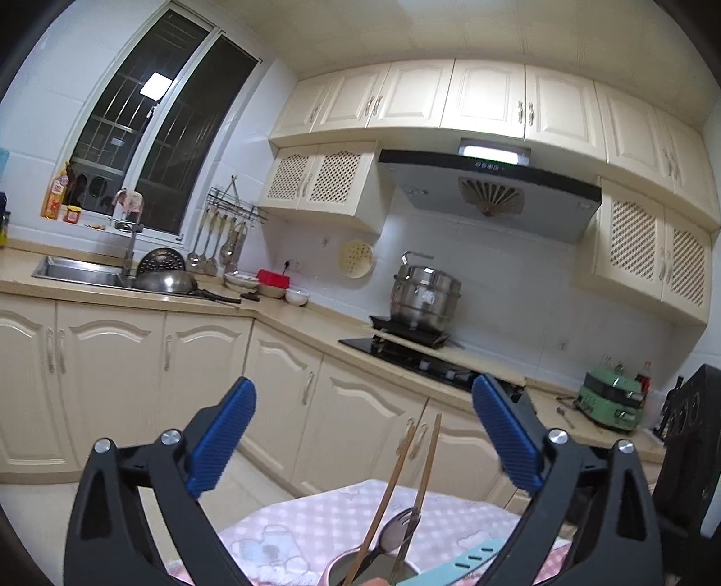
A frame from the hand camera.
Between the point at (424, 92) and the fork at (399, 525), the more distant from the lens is the point at (424, 92).
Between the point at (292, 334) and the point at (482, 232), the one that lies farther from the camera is the point at (482, 232).
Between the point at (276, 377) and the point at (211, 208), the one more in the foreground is the point at (276, 377).
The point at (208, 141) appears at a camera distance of 124.7 cm.
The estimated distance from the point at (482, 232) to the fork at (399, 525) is 138.4 cm.
